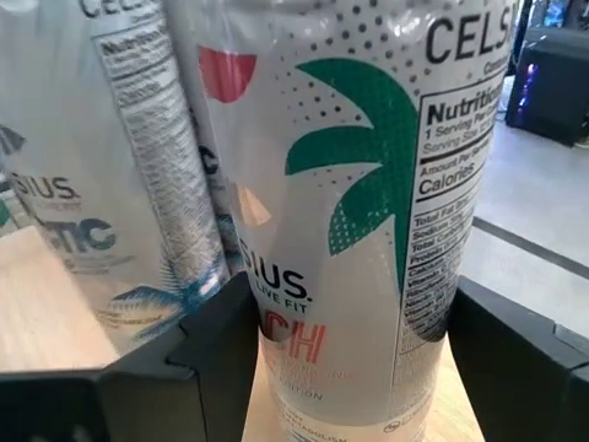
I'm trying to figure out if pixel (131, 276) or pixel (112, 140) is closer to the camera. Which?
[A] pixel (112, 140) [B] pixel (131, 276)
[A] pixel (112, 140)
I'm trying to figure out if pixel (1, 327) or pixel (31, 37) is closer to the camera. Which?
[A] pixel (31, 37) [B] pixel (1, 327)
[A] pixel (31, 37)
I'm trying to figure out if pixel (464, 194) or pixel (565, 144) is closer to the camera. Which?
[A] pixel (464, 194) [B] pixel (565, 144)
[A] pixel (464, 194)
